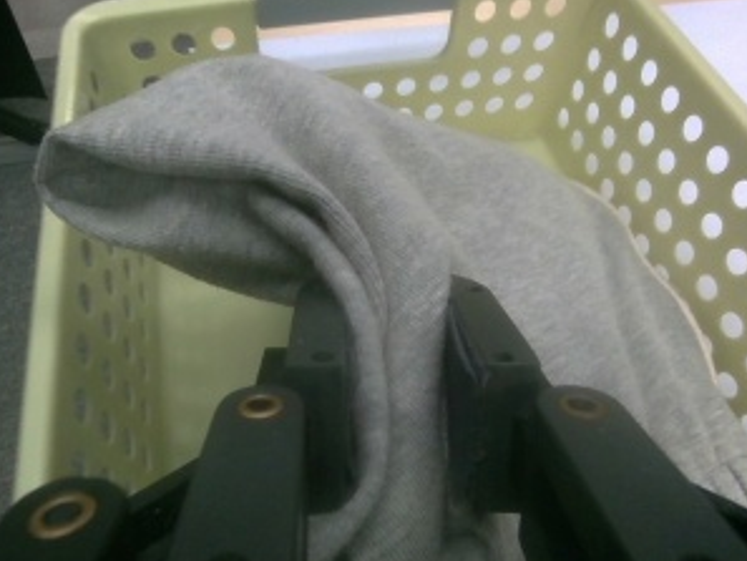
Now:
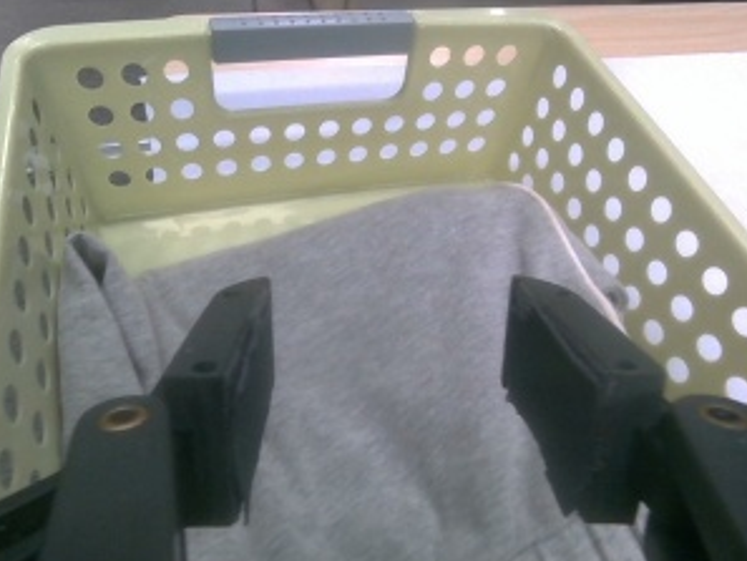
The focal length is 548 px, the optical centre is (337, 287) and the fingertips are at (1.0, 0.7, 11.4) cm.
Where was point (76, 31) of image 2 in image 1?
[127, 3]
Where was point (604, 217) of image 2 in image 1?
[657, 170]
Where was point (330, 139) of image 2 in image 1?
[375, 101]
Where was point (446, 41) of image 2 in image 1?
out of view
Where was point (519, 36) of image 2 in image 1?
out of view
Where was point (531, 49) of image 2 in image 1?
out of view
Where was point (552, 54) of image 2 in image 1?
[603, 1]
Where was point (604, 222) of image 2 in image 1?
[657, 176]
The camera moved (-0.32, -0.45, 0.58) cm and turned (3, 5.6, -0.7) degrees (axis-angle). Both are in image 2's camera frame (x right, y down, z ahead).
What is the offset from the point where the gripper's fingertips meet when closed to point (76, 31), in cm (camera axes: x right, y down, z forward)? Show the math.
In image 1: (127, 3)
Lens distortion: small
With the camera's turn undone = (127, 3) rotated by (-3, -5.6, 0.7) degrees = (73, 24)
Parallax in y = 24 - 31 = -7 px, too small to triangulate
Depth by eye ~ 18.2 cm
Right of the camera ~ -8.8 cm
Down from the camera ~ -8.6 cm
Offset = (right, down, depth) - fingertips = (-8.8, -8.6, 18.2) - (1.0, 0.7, 11.4) = (-9.8, -9.3, 6.8) cm
Would the fingertips close on that exact spot? no
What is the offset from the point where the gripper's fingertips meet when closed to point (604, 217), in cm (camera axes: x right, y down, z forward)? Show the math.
In image 1: (657, 170)
Lens distortion: small, but the parallax is too slight for a reliable depth
Depth by eye ~ 20.7 cm
Right of the camera = (x - centre x) * depth / focal length = (604 - 337) * 20.7 / 548 = 10.1 cm
Down from the camera = (y - centre y) * depth / focal length = (217 - 287) * 20.7 / 548 = -2.6 cm
Offset = (right, down, depth) - fingertips = (10.1, -2.6, 20.7) - (1.0, 0.7, 11.4) = (9.1, -3.3, 9.3) cm
Would the fingertips close on that exact spot? no
